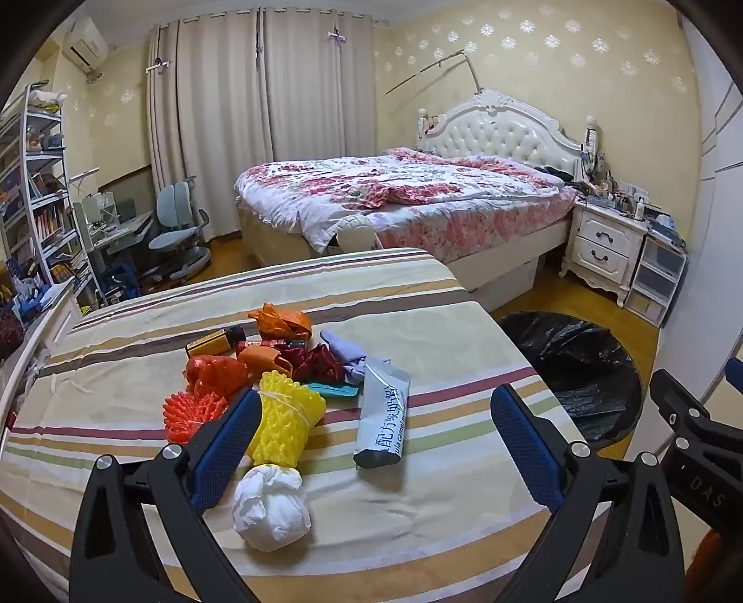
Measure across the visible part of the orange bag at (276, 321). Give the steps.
Real span: about 5.5 cm
Opposite edges: (256, 321), (310, 322)
Apparent span = sqrt((310 - 256)^2 + (322 - 321)^2) = 54 px
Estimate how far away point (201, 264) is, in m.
2.01
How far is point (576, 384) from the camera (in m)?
0.39
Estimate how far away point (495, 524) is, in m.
0.13
